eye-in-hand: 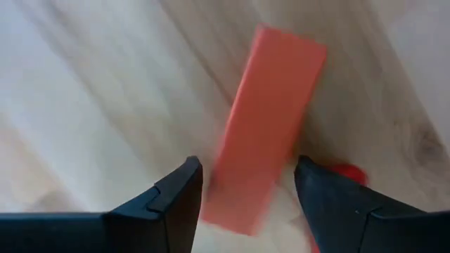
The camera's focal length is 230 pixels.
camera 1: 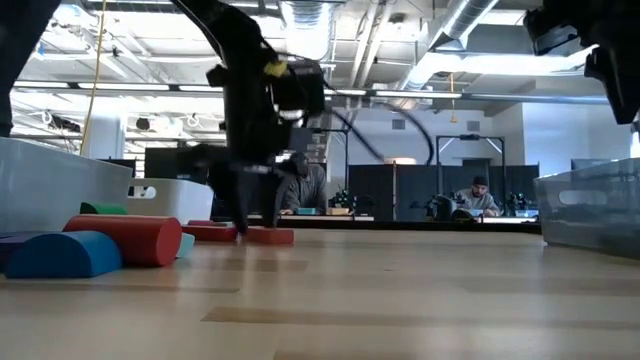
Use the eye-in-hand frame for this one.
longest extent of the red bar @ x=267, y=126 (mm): 93
